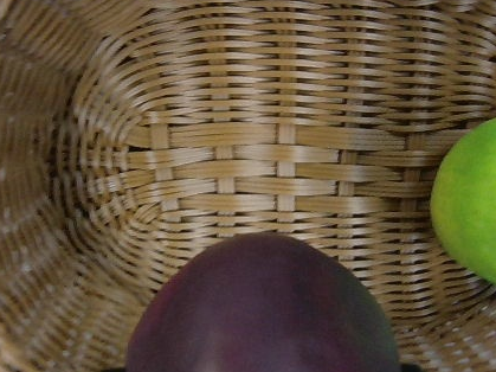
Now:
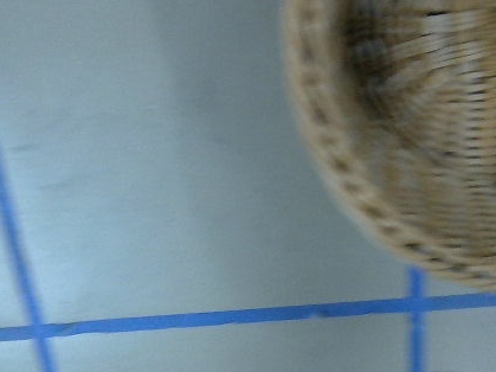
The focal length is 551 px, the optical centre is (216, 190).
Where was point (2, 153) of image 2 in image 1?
out of view
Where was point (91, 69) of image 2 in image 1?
out of view
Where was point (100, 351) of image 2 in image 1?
out of view
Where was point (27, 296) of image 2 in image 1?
out of view
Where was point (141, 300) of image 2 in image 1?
out of view
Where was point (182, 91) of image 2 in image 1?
out of view
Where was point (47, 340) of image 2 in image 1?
out of view
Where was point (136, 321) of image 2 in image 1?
out of view
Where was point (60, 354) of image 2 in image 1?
out of view
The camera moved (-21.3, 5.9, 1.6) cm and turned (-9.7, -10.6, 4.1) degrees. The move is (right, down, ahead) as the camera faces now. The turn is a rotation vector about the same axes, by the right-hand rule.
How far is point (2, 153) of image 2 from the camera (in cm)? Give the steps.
In image 1: out of view, so can't triangulate
Depth ≈ 32.3 cm
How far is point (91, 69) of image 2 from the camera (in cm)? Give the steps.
In image 1: out of view, so can't triangulate
Depth ≈ 30.2 cm
